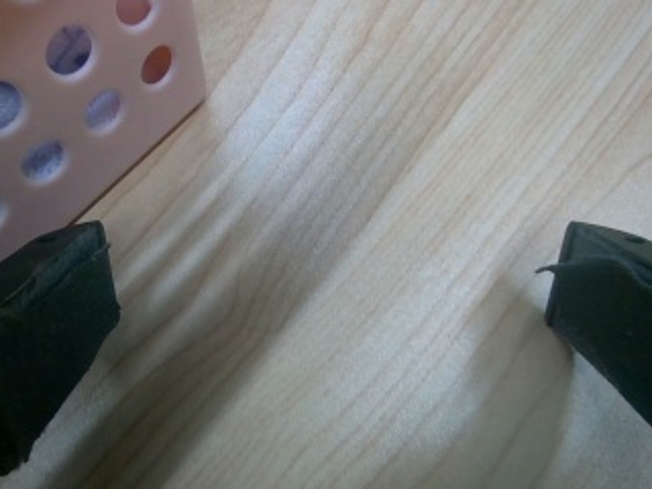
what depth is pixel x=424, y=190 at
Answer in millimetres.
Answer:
About 113 millimetres.
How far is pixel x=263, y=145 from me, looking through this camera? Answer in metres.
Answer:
About 0.116 metres.
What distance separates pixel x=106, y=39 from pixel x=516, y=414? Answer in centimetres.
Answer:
About 10.9 centimetres.
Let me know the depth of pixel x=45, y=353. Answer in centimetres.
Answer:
About 6.2 centimetres.
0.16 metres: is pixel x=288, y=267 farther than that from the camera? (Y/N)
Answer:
N.
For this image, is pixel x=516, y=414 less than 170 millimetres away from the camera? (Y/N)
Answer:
Y.
